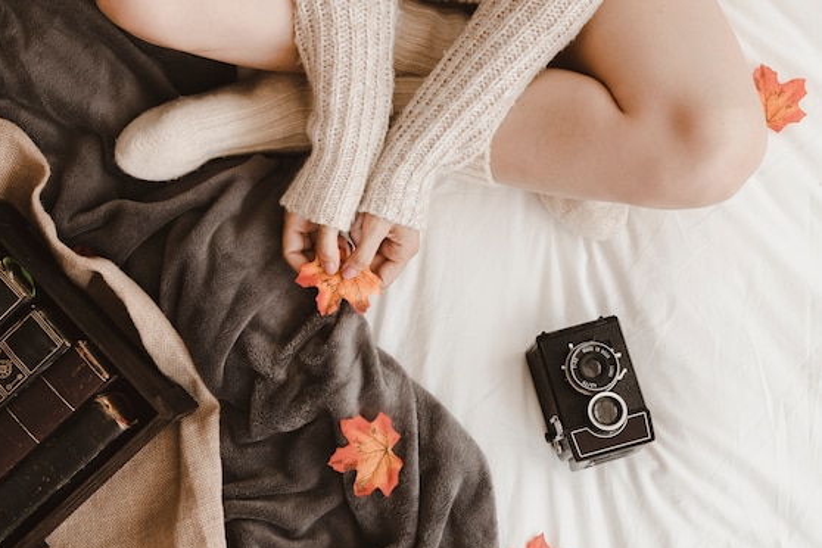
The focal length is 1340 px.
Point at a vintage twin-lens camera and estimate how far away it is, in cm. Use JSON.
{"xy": [589, 394], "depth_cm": 122.5}
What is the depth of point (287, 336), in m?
1.247
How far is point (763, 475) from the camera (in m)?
1.261
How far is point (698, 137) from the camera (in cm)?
117.3
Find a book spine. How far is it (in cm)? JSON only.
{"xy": [19, 427], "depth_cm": 115.6}
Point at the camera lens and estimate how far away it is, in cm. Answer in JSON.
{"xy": [592, 367], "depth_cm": 123.2}
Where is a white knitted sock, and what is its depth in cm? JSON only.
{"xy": [224, 125], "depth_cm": 124.3}
